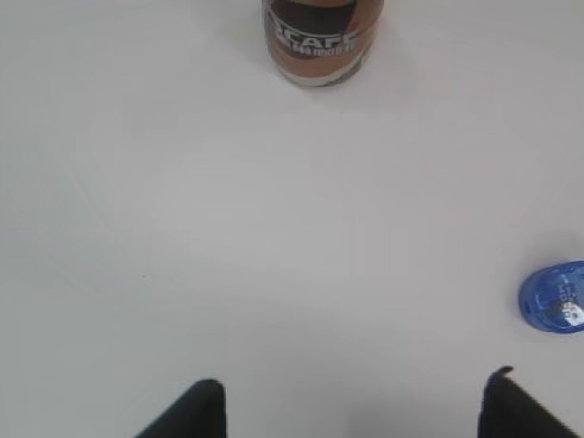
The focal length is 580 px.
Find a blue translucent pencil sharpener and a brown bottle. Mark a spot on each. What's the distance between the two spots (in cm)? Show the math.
Blue translucent pencil sharpener: pixel (560, 298), depth ~ 30.6 cm
Brown bottle: pixel (320, 41), depth ~ 26.1 cm
Gap in the image plane ~ 17.0 cm
Depth gap = 30.6 - 26.1 = 4.5 cm
Total distance = sqrt(gap in the image plane**2 + depth gap**2) = sqrt(17.0**2 + 4.5**2) = 17.6 cm
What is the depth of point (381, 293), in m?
0.32
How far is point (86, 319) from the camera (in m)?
0.31
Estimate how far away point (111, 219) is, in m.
0.31
